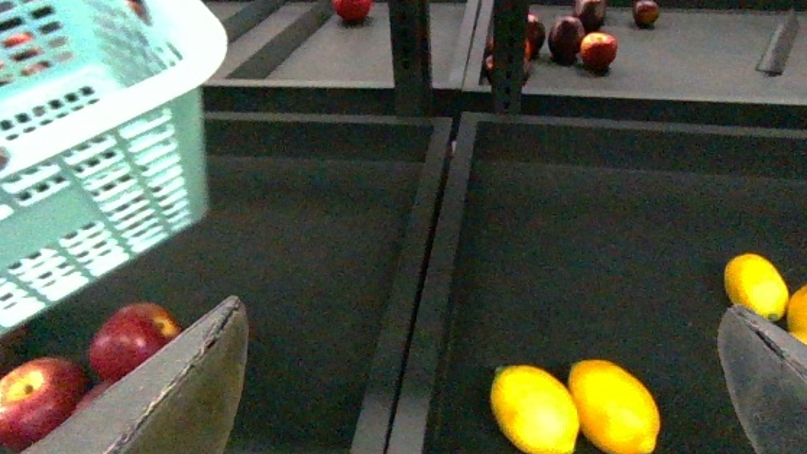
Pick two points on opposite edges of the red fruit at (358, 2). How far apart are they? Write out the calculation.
Real span ≈ 10.1 cm
Endpoints: (333, 2), (372, 2)
Apparent span = 372 − 333 = 39 px
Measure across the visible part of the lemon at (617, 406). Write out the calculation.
Real span ≈ 6.4 cm
Endpoints: (581, 417), (652, 396)
Apparent span = √((652 − 581)² + (417 − 396)²) = 74 px
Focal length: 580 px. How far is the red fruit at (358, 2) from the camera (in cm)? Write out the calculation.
Depth = focal length × real span / apparent span = 580 × 10.1 / 39 = 150.2 cm
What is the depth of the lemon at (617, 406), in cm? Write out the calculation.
Depth = focal length × real span / apparent span = 580 × 6.4 / 74 = 50.2 cm
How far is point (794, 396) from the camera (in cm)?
8.1
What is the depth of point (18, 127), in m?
0.521
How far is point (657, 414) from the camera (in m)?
0.494
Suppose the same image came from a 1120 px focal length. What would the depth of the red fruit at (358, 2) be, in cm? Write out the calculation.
Depth = focal length × real span / apparent span = 1120 × 10.1 / 39 = 290.1 cm
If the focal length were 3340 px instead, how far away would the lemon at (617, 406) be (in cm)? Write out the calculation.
Depth = focal length × real span / apparent span = 3340 × 6.4 / 74 = 288.9 cm
